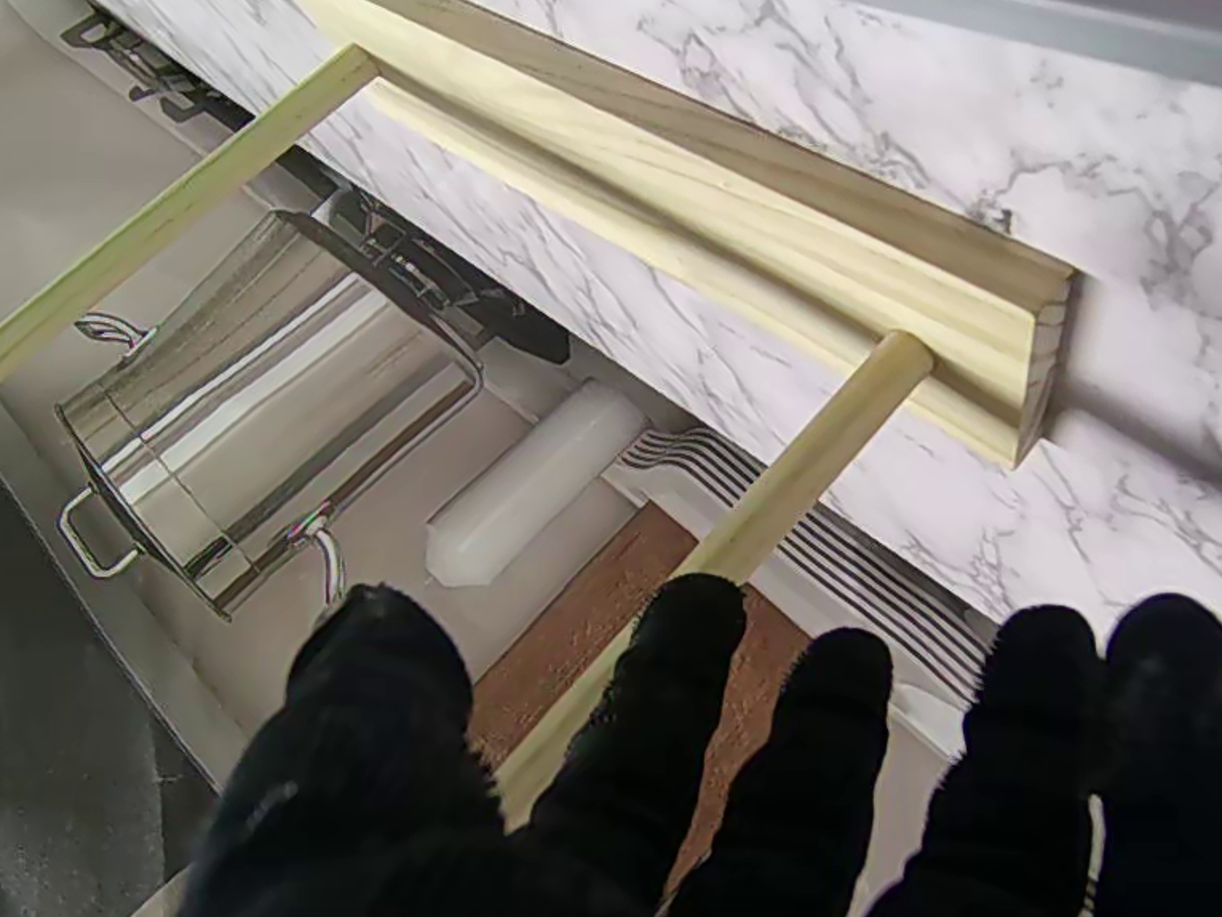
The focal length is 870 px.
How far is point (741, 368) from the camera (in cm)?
39.4
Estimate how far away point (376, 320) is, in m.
0.66
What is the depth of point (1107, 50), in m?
0.13
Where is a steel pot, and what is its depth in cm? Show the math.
Pixel: (259, 406)
Endpoints: (145, 552), (352, 249)
Apparent size = sqrt((352 - 145)^2 + (552 - 249)^2) = 367 px
Physical size: about 27.2 cm
Depth = focal length * physical size / apparent size = 870 * 27.2 / 367 = 64.5 cm
